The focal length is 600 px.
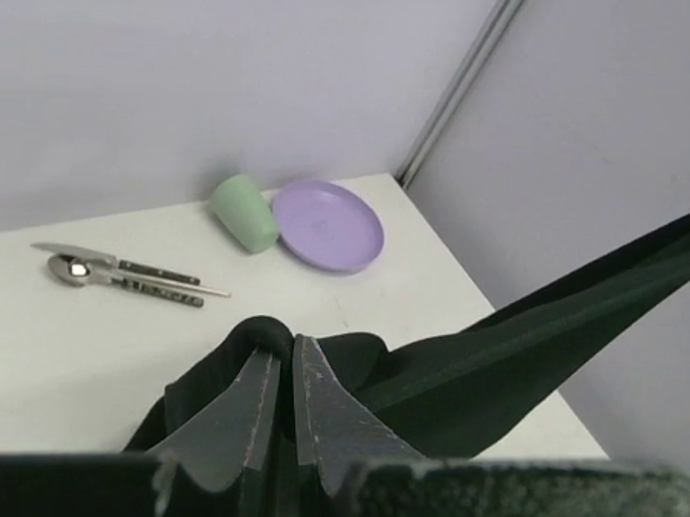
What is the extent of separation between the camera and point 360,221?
3.503 feet

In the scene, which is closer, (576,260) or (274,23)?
(274,23)

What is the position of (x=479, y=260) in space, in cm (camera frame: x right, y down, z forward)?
(24.9, 0.5, 115.0)

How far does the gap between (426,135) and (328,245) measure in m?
0.327

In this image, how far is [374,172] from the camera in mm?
1174

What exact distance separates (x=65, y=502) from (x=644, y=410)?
1.061 meters

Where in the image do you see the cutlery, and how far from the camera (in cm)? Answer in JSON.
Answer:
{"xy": [129, 274], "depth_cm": 80.7}

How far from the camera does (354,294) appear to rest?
3.138 feet

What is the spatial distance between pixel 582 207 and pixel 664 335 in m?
0.226

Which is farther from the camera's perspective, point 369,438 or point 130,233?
point 130,233

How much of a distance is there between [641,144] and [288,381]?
91.6cm

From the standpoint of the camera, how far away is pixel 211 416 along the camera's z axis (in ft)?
0.296

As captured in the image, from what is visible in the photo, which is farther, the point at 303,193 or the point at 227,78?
the point at 303,193

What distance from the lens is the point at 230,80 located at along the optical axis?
2.621 ft

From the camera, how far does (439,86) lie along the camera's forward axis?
107.3 cm

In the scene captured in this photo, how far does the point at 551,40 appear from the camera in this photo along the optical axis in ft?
3.204

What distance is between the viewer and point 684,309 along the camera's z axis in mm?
889

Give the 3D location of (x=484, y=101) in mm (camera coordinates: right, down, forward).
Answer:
(243, -276, 1093)
